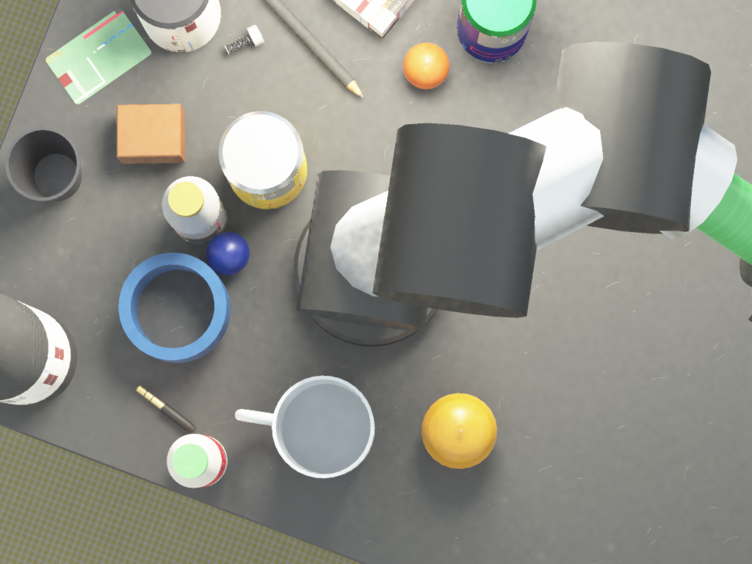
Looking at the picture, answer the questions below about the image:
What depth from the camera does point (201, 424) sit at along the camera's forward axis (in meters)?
1.815

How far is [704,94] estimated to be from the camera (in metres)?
1.402

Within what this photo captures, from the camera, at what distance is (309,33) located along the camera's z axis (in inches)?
72.32

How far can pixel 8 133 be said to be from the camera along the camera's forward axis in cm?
184.0

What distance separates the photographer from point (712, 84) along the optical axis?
1842 millimetres

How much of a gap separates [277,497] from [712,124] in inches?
20.98

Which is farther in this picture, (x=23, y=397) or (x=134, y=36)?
(x=134, y=36)

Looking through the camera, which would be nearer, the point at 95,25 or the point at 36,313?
the point at 36,313

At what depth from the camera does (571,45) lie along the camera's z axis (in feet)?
4.618

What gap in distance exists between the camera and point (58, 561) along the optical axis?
2418 millimetres

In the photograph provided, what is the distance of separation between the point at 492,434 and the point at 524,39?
36.5 cm

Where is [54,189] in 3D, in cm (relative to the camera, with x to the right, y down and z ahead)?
(-29.9, -8.6, 183.1)

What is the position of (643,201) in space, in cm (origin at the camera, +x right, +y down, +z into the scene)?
(18.6, -5.6, 136.7)

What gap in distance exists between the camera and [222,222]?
1800 mm

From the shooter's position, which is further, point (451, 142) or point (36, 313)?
point (36, 313)

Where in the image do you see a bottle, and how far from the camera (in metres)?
[197, 460], 1.700 metres

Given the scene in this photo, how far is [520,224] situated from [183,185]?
443 mm

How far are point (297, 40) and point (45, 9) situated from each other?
73.1 cm

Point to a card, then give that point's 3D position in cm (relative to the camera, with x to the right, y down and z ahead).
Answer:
[98, 56], at (-26.0, -21.2, 184.6)
